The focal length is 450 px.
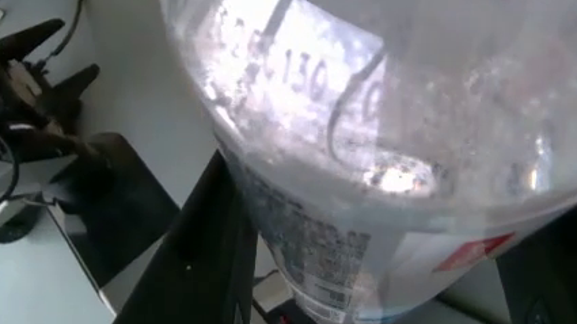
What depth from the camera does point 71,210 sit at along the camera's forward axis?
0.714 metres

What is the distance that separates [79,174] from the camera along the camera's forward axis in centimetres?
66.3

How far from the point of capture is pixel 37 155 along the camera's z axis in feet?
1.877

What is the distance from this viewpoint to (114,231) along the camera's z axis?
27.06 inches

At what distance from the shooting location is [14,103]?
20.51 inches

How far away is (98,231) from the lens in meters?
0.696

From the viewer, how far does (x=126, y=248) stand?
2.200 feet
